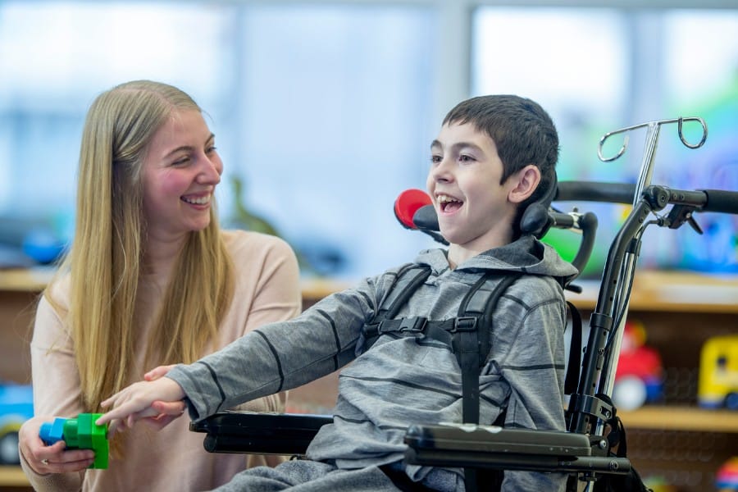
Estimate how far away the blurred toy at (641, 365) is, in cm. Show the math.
Edges: (639, 322), (626, 410)
Real size ≈ 28.3 cm
Size in pixels = √((639 − 626)² + (410 − 322)²) = 89 px
Focal length ≈ 1810 px
Depth = focal length × real size / size in pixels = 1810 × 28.3 / 89 = 575.5 cm
